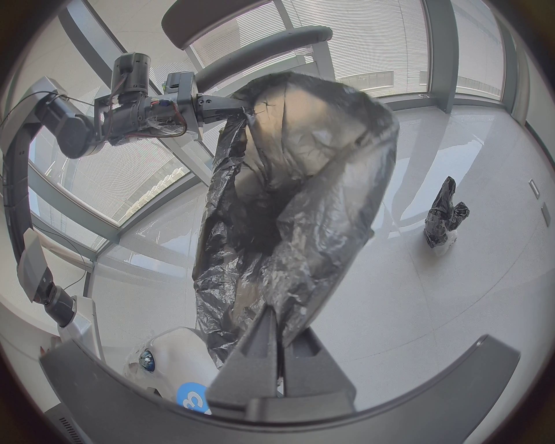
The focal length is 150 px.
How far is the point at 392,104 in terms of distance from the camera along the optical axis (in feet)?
1.70

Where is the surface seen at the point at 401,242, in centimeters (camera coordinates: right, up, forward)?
(34.8, -5.7, 33.9)

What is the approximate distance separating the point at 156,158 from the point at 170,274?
662 millimetres

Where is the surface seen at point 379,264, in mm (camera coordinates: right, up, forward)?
(276, -115, 341)

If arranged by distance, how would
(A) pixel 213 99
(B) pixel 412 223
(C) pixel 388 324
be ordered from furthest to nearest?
1. (B) pixel 412 223
2. (C) pixel 388 324
3. (A) pixel 213 99

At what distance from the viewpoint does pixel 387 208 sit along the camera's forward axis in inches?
15.54

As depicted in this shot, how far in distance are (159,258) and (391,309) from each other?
3.366ft

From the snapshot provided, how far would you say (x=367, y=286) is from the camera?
332 mm

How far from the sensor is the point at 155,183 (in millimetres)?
825

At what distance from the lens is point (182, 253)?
63.2cm

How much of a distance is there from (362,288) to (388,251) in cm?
12.3

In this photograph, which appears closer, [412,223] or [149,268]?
[412,223]

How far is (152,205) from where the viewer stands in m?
0.91

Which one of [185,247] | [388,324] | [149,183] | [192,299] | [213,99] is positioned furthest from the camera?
[149,183]

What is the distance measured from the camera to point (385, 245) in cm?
35.5

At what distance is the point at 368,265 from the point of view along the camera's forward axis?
13.91 inches

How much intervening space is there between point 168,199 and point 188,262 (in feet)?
1.90

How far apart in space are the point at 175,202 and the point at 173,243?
1.055 ft

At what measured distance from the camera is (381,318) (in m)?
0.28

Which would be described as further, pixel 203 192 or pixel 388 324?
pixel 203 192

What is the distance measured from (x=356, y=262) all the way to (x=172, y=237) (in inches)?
34.24

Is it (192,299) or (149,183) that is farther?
(149,183)

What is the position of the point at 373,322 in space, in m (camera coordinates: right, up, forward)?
(0.240, -0.248, 0.283)
